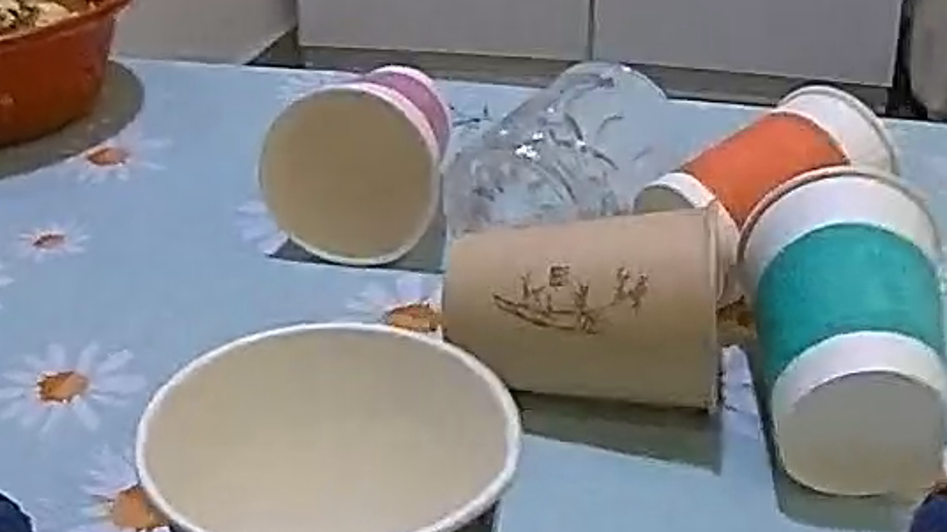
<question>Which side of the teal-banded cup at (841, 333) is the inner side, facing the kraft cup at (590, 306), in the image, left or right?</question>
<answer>left</answer>
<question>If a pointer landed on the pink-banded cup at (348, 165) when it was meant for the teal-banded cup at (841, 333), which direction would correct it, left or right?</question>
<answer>right</answer>
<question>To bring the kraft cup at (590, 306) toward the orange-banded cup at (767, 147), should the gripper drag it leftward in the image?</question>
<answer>no</answer>
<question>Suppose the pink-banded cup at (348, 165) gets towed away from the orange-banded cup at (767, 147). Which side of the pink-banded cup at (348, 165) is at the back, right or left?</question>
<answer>right</answer>
